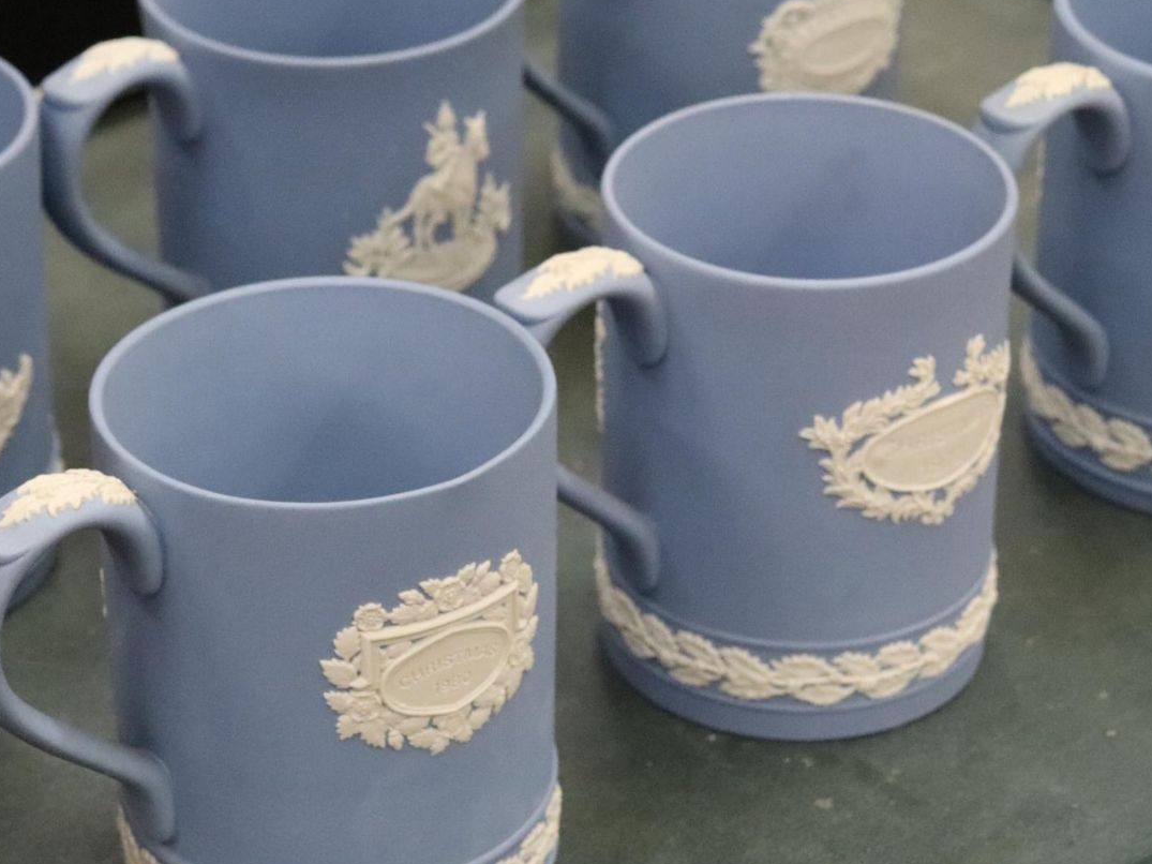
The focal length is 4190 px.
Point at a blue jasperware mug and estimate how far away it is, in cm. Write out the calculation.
Location: (795, 410)
Edges: (783, 94), (802, 736)
Apparent size = √((802 − 783)² + (736 − 94)²) = 642 px
True size ≈ 12.6 cm
Depth = focal length × true size ÷ apparent size = 4190 × 12.6 ÷ 642 = 82.2 cm
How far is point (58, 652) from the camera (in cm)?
85.9
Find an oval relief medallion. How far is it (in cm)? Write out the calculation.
Location: (435, 658)
Edges: (337, 726), (536, 589)
Apparent size = √((536 − 337)² + (726 − 589)²) = 242 px
True size ≈ 4.3 cm
Depth = focal length × true size ÷ apparent size = 4190 × 4.3 ÷ 242 = 74.5 cm
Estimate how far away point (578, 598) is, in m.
0.88
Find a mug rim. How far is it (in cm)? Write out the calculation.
Location: (318, 284)
Edges: (88, 390), (557, 387)
Apparent size = √((557 − 88)² + (390 − 387)²) = 469 px
True size ≈ 8.5 cm
Depth = focal length × true size ÷ apparent size = 4190 × 8.5 ÷ 469 = 75.9 cm
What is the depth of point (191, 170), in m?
0.90
